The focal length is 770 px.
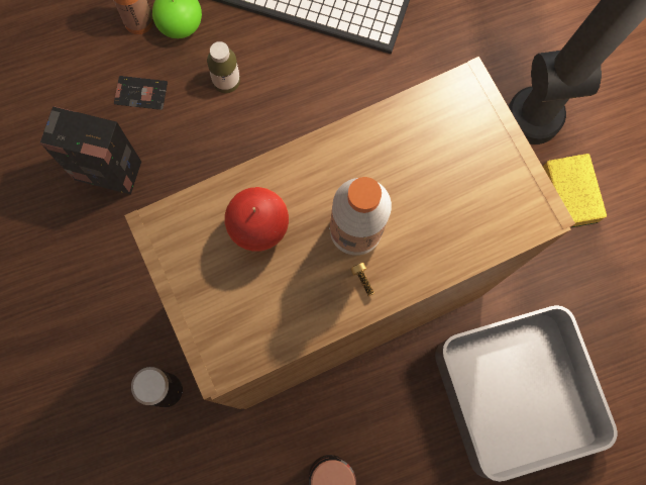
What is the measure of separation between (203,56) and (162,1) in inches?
4.51

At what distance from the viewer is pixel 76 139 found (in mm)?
1104

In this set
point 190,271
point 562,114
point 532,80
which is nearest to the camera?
point 190,271

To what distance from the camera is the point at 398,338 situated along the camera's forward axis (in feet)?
4.006

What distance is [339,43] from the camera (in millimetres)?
1339

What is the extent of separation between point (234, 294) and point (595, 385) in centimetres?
62.7

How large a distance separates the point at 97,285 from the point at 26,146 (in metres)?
0.277

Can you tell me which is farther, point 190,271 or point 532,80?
point 532,80

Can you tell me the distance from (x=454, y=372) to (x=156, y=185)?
1.878 feet

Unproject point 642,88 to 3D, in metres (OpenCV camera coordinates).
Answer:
(0.544, -0.262, 1.330)

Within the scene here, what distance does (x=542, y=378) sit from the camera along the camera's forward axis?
120.8 cm

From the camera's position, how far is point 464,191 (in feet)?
2.706

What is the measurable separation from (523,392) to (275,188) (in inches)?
23.66

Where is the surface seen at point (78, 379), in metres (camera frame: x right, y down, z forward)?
(-0.387, 0.216, 1.195)

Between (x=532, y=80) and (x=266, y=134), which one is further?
(x=266, y=134)

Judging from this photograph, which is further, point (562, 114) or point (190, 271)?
point (562, 114)

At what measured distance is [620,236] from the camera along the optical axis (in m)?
1.268

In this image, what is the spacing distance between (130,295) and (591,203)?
0.754m

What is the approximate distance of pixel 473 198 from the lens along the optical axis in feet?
2.700

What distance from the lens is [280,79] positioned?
1.322 meters

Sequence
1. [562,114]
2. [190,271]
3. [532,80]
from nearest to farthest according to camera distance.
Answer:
[190,271]
[532,80]
[562,114]

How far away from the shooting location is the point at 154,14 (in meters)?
1.281

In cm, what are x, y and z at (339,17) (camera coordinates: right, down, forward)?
(2.9, -39.0, 133.2)
